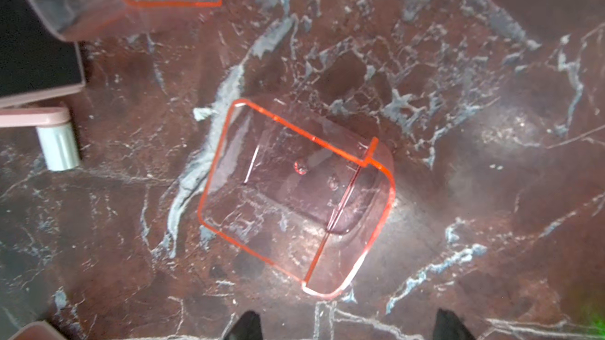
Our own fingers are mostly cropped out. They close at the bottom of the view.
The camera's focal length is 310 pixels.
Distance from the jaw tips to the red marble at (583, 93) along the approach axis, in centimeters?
Ignoring sideways offset, the red marble at (583, 93) is ahead of the fingertips along the gripper's pointing direction by 4.9 centimeters.
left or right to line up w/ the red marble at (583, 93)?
To bring the tool in line with the red marble at (583, 93), nudge it right.
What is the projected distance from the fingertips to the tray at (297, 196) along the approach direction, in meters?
The approach-axis offset between the TCP and the tray at (297, 196) is 0.056 meters.
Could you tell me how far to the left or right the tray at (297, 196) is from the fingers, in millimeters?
With respect to the gripper tips, the lateral displacement of the tray at (297, 196) is 23 millimeters left.
